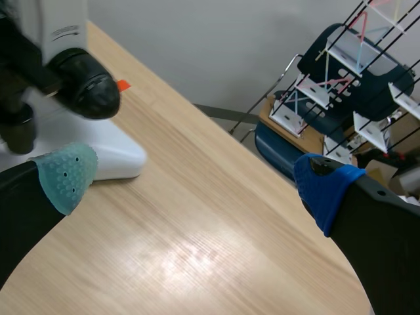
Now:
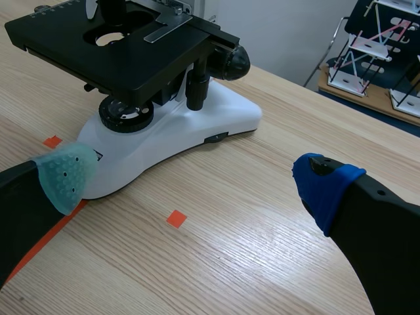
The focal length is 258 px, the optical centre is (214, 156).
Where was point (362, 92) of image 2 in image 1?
[298, 134]
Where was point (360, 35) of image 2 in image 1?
[308, 77]
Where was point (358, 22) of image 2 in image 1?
[309, 64]
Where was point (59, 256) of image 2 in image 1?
out of view
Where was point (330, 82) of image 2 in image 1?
[271, 115]
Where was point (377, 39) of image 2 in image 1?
[323, 86]
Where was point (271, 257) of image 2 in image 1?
out of view
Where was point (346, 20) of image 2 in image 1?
[300, 57]
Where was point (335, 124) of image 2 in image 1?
[241, 182]
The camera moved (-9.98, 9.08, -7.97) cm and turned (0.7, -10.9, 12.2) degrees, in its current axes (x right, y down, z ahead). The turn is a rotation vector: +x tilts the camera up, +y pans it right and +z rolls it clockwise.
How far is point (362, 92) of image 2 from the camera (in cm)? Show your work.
Same point in image 1: (298, 134)
Lens distortion: small
With the camera's turn undone = (298, 134) rotated by (-0.7, 10.9, -12.2) degrees = (349, 111)
Shift in y = 111 - 92 = 19 px
Pixels from centre = 111 - 156 = -45 px
Depth = (focal length * move down - pixels from centre * move ahead) / shift = (258 * 9.08 - (-45) * (-7.97)) / 19 = (2342.64 - 358.65) / 19 = 1983.99 / 19 = 104.4 cm
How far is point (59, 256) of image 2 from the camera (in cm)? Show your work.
Same point in image 1: out of view, so can't triangulate
Estimated depth ~ 28.0 cm
